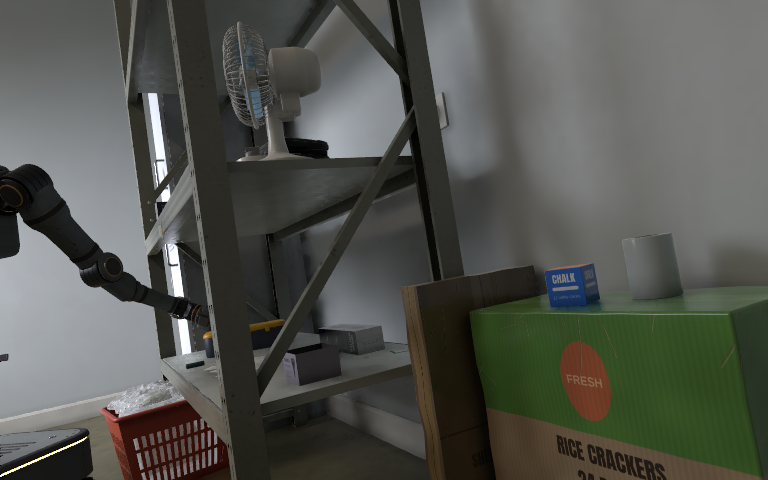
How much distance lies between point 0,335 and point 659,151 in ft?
10.33

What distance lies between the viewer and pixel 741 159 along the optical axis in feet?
2.27

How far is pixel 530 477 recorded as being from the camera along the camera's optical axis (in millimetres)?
816

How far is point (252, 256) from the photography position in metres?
2.07

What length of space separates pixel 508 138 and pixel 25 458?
4.466 feet

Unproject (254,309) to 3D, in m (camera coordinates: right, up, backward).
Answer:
(-0.517, -0.278, -2.046)

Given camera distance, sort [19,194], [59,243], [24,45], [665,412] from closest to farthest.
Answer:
[665,412]
[19,194]
[59,243]
[24,45]

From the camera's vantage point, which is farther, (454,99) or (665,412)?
(454,99)

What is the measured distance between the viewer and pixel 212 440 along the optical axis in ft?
5.41

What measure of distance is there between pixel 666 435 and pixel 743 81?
470 mm

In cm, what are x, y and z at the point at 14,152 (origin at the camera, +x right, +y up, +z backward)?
(-202.6, 48.0, -280.9)

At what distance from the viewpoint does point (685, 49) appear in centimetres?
74.0

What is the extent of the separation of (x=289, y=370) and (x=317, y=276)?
0.23 m

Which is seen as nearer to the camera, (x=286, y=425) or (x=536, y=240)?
(x=536, y=240)

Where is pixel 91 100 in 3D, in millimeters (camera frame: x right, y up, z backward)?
(-1725, 822, -3019)

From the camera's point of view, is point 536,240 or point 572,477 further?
point 536,240

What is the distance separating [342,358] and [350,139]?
2.584 ft

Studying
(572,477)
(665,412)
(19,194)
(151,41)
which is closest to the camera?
(665,412)

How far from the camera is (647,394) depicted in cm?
61.9

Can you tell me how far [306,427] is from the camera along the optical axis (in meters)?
2.00

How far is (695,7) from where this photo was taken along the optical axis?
72.2cm

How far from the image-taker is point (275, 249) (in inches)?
81.04

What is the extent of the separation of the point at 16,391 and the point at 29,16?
208.5cm
